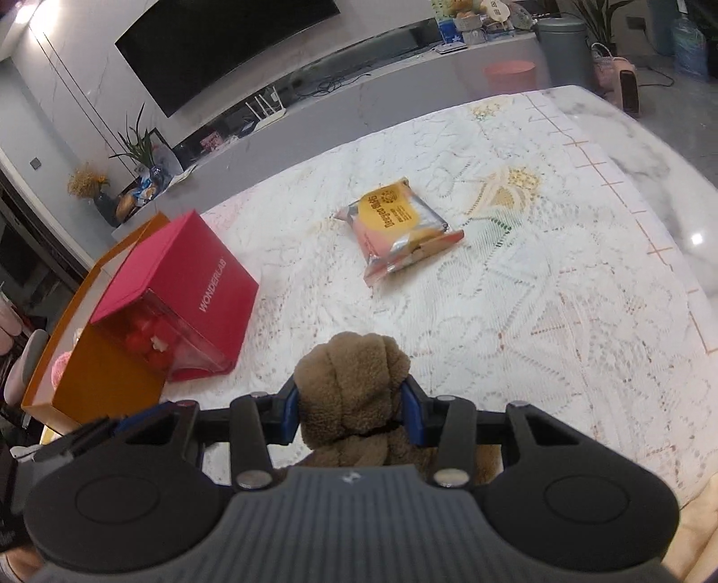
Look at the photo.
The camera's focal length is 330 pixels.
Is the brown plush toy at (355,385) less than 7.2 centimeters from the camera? Nope
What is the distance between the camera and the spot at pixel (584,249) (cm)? Approx. 21.8 centimeters
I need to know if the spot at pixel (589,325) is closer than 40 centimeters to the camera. Yep
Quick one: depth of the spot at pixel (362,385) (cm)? Approx. 12.0 centimeters
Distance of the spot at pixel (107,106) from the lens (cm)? Approx. 152.3 centimeters
